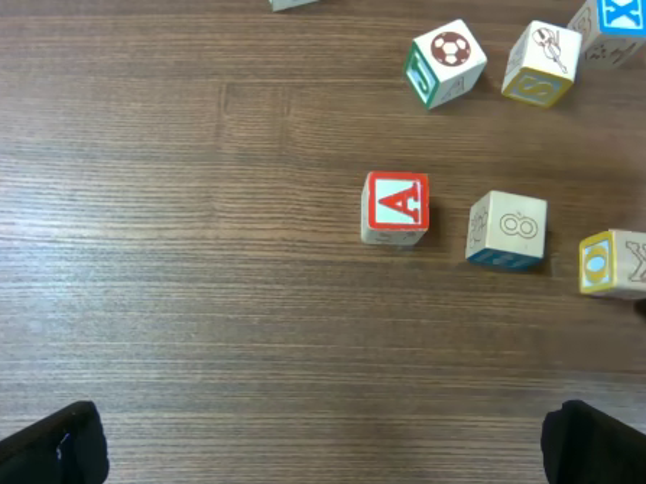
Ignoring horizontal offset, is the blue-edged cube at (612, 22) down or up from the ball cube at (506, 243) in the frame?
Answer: up
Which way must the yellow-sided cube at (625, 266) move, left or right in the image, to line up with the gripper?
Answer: left
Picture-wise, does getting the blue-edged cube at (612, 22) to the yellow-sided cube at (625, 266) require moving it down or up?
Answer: down
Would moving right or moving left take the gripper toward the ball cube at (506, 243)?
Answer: right
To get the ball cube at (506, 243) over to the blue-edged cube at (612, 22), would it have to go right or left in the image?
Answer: right
